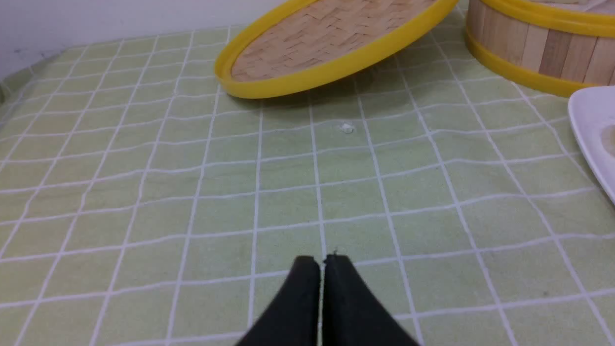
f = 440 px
Of the surface at (547, 211) and the surface at (33, 205), which sits deeper in the scene?
=> The surface at (33, 205)
Is the separation between the surface at (154, 248) and the camera under 0.4 m? Answer yes or no.
=> Yes
Need to know if the surface at (370, 316) is further from the camera than the surface at (573, 59). Answer yes or no.
=> No
Need the farther of the surface at (562, 106) and the surface at (99, 129) from the camera.
=> The surface at (99, 129)
